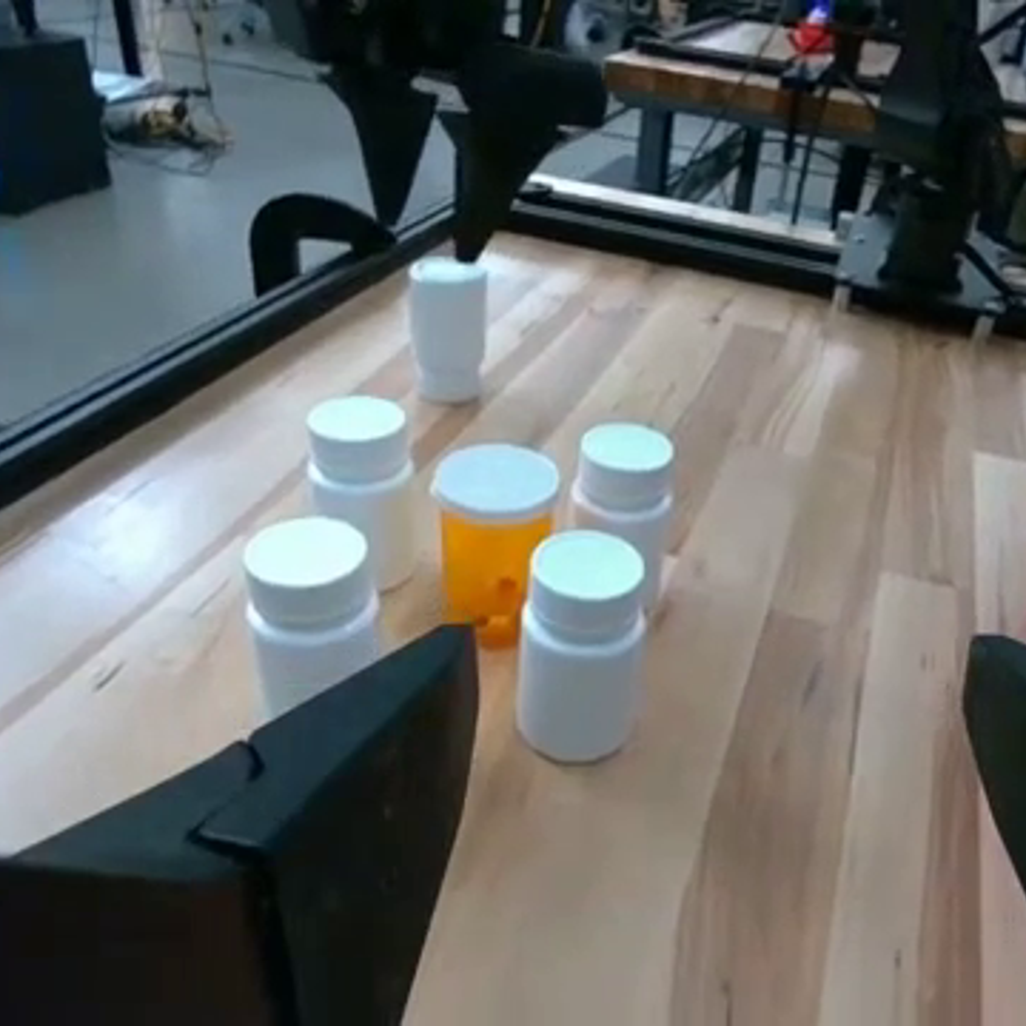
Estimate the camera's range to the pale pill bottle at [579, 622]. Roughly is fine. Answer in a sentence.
The pale pill bottle at [579, 622] sits about 279mm away.
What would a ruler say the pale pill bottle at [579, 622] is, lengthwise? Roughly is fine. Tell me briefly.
78mm end to end.
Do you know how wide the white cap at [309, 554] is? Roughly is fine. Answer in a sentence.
I'd say 32mm.
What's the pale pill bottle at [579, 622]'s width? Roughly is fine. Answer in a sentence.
My estimate is 37mm.
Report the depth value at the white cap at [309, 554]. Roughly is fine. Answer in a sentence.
The depth is 276mm.
